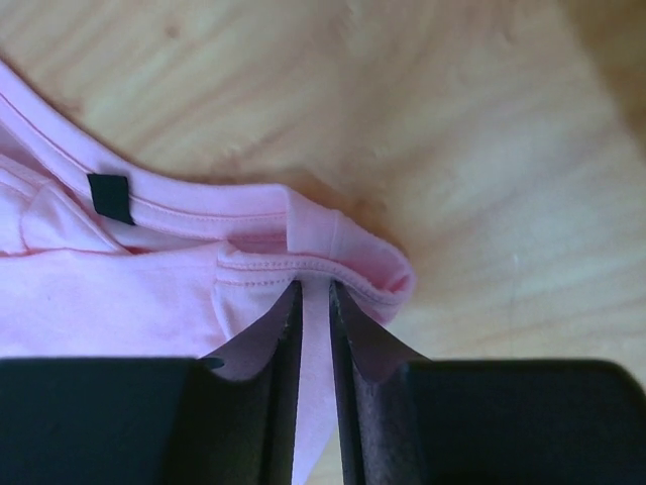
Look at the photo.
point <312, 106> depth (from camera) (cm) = 13.2
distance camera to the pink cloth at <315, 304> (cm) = 15.3
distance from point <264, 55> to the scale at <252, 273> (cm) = Not in view.
